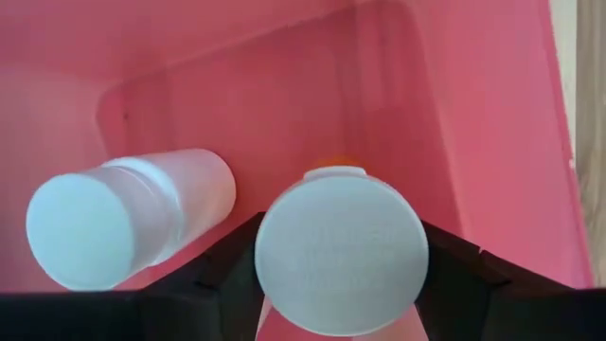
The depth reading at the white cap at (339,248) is 77 mm.
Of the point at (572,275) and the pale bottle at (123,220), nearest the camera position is the pale bottle at (123,220).
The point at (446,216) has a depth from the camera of 140 mm.
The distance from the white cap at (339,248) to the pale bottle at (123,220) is 60 mm.
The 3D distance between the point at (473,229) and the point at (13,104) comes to 245 mm.
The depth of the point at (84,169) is 159 mm.
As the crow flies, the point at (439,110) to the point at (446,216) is 48 mm.
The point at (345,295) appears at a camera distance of 77 mm.
